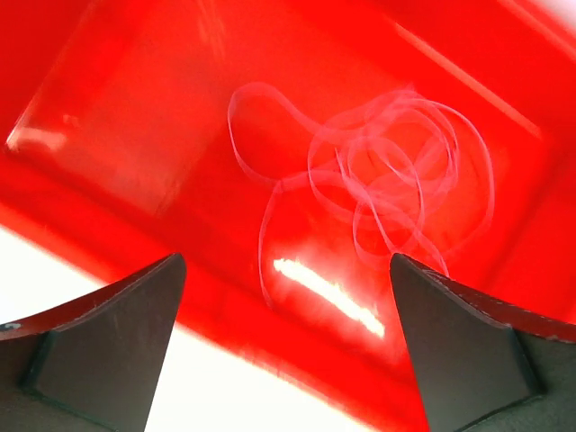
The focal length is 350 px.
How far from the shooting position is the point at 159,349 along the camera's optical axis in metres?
0.12

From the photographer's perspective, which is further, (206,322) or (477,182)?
(477,182)

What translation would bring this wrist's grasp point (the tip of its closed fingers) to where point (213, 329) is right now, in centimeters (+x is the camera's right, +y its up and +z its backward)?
(-4.5, -4.9, -6.7)

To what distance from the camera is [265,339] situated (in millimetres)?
236

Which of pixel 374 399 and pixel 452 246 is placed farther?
pixel 452 246

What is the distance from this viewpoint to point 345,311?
29.8cm

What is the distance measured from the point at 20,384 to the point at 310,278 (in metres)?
0.24

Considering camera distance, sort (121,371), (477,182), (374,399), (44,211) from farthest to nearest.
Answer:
(477,182) → (374,399) → (44,211) → (121,371)

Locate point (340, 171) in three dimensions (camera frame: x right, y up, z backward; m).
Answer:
(0.041, 0.041, -0.290)

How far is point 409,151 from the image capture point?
0.967 ft

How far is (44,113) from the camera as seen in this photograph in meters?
0.26

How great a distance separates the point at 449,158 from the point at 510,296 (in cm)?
12.2

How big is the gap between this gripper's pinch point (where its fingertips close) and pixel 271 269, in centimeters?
14.3

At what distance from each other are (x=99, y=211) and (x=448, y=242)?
284 millimetres

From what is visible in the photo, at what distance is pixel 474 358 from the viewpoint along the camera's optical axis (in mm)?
83

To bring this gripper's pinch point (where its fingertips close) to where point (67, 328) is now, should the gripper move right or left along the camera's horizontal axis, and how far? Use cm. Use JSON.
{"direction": "left", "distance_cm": 4.5}

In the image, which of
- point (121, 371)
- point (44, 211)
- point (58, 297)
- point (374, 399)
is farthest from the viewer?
point (58, 297)

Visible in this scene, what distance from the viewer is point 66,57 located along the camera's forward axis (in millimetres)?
263

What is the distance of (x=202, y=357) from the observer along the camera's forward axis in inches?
11.61

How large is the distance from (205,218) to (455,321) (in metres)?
0.22

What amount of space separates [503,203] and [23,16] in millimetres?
383

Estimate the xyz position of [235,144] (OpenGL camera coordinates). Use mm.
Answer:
(-44, 61, -281)

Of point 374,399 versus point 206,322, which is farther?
point 374,399

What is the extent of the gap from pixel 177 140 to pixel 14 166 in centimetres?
11.4

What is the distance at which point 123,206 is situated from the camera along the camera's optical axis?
0.27 m

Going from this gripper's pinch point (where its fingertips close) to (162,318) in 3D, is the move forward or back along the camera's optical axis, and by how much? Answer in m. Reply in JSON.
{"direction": "back", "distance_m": 0.025}

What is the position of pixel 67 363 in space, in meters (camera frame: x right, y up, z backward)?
(-0.046, -0.029, -0.072)
